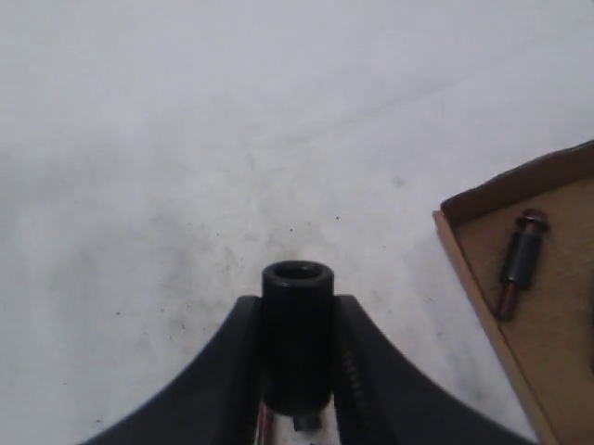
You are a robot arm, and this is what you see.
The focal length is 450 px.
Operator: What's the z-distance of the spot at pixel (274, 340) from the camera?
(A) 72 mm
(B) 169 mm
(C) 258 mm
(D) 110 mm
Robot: (D) 110 mm
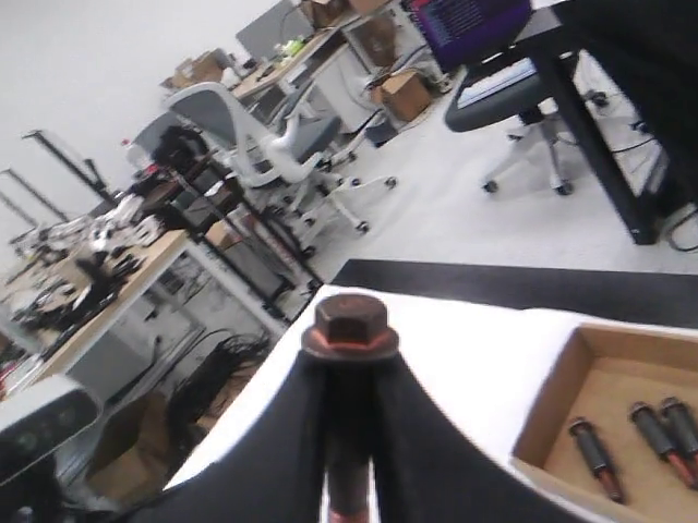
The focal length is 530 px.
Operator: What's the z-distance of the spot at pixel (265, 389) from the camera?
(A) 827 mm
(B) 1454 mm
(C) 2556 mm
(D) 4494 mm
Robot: (A) 827 mm
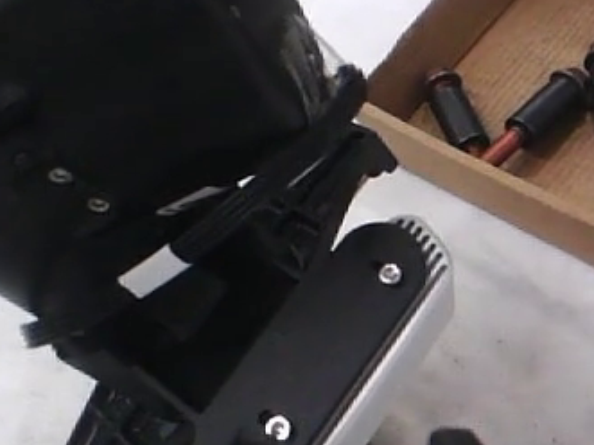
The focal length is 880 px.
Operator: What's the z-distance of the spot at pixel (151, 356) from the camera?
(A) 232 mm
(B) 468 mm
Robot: (A) 232 mm
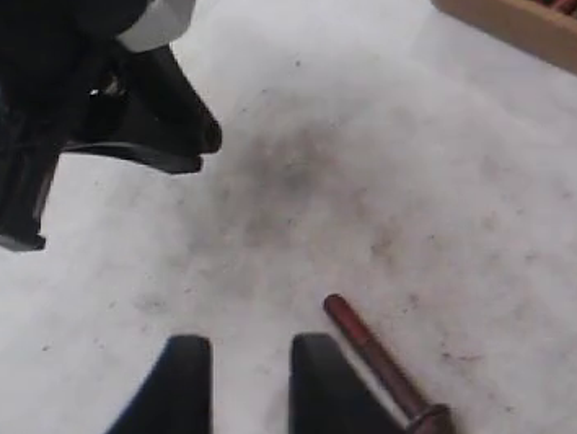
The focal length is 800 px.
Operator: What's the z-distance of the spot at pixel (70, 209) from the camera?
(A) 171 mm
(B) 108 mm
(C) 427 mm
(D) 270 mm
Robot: (C) 427 mm
